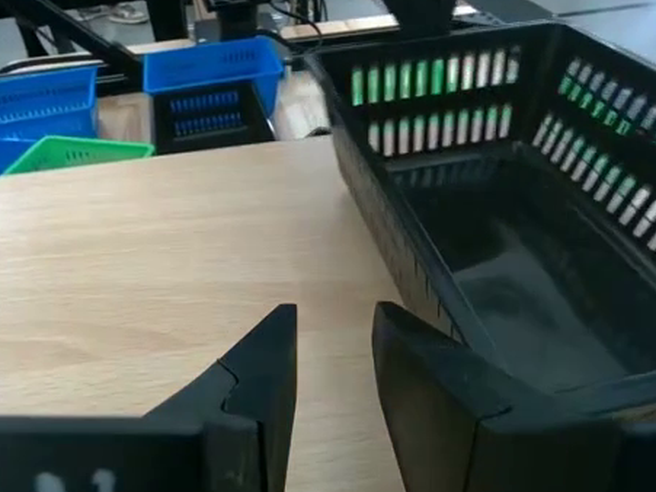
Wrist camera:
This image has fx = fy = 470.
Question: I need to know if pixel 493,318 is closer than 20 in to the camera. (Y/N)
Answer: Y

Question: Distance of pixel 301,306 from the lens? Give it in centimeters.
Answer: 19.9 cm

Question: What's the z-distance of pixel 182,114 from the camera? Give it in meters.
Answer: 0.539 m

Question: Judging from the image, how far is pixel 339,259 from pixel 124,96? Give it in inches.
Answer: 22.7 in

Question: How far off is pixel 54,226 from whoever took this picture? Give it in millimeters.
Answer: 241 mm

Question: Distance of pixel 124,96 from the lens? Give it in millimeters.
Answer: 659 mm

